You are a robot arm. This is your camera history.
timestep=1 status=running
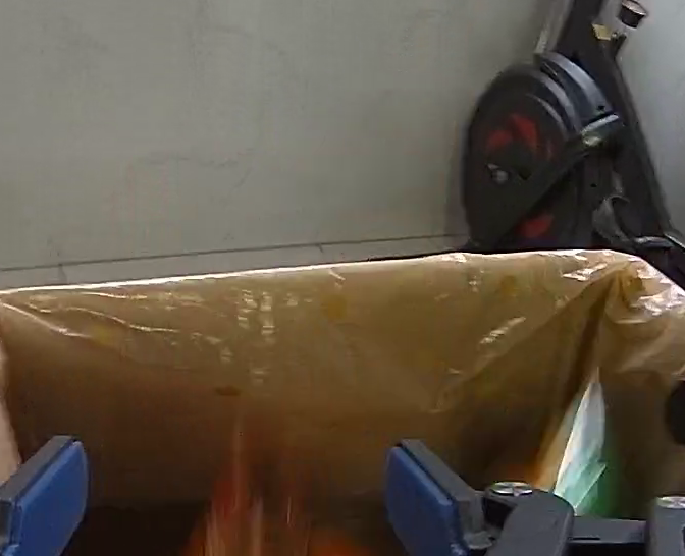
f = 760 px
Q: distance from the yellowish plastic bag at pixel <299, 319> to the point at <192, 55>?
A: 131.3 centimeters
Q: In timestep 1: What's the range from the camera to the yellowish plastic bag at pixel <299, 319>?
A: 29.1 centimeters
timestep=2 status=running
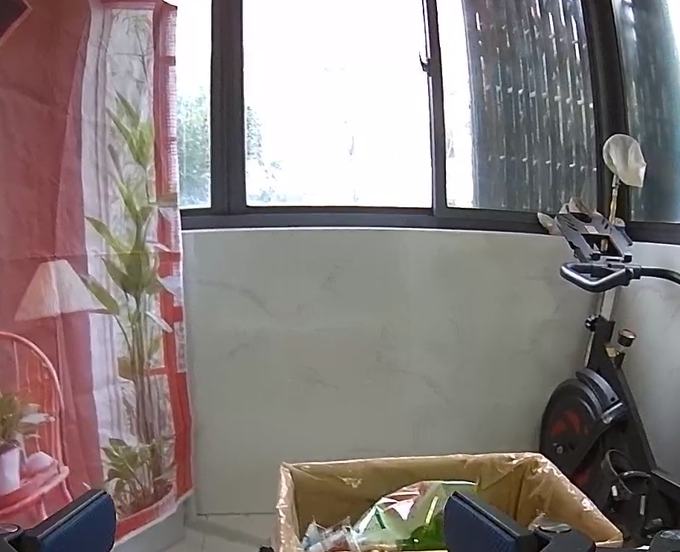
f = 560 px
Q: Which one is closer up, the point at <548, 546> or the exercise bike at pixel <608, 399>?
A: the point at <548, 546>
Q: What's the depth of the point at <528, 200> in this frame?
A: 209.2 centimeters
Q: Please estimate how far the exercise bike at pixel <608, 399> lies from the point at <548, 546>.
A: 161.6 centimeters
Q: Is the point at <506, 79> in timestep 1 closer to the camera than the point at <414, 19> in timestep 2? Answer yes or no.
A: yes
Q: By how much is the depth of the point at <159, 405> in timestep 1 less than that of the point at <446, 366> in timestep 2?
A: 162.7 centimeters
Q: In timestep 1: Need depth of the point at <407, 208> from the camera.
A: 186.9 centimeters
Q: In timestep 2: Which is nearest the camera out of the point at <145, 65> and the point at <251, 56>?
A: the point at <145, 65>
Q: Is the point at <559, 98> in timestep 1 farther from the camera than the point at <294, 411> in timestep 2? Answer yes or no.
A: no
